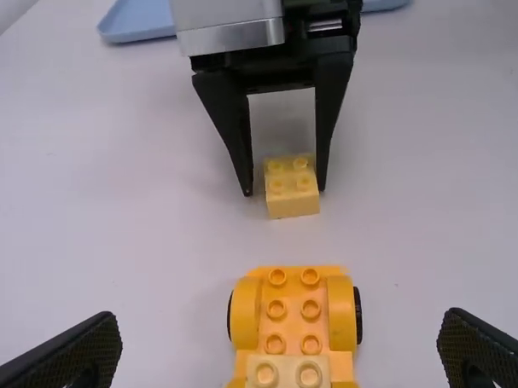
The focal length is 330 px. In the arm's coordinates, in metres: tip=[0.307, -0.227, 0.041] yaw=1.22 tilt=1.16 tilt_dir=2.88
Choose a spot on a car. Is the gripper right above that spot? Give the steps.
Car: at (294, 326)
Going straight down, the gripper lands at: (299, 366)
Error right in the image ≈ -0.004 m
Error up in the image ≈ 0.022 m
Image right, in the arm's axes = (cos(yaw), sin(yaw)) = (cos(1.22), sin(1.22)) = (0.344, 0.939)
Image up, in the arm's axes = (-sin(yaw), cos(yaw)) = (-0.939, 0.344)
Move = error right · image right + error up · image up = -0.004 · (0.344, 0.939) + 0.022 · (-0.939, 0.344) = (-0.022, 0.004) m
Target = tip + move = (0.307, -0.227) + (-0.022, 0.004) = (0.285, -0.223) m
Distance to move = √((-0.022)² + 0.004²) = 0.022 m
Lined up (within 0.02 m)? 0.022 ≥ 0.02, so no
